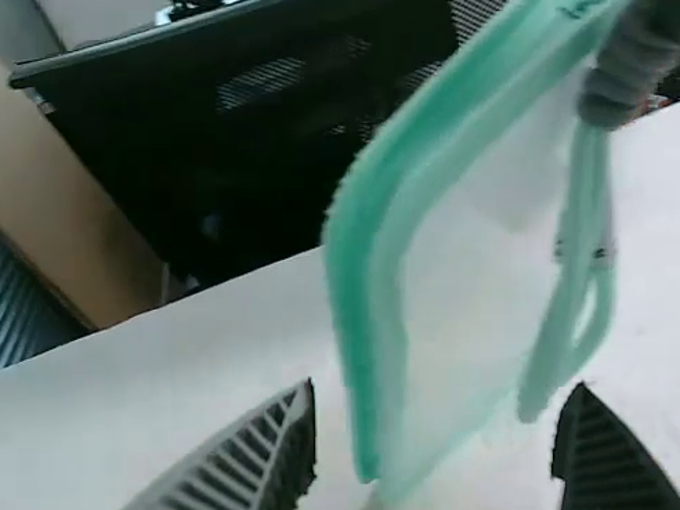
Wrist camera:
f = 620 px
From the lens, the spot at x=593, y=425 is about 11 cm away.
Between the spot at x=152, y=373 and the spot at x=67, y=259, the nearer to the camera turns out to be the spot at x=152, y=373.
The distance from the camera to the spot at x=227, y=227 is 62 cm.
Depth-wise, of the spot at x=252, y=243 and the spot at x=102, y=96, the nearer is the spot at x=102, y=96.
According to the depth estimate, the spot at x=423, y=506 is 28 cm from the camera.
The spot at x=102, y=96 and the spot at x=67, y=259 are 81 cm apart.
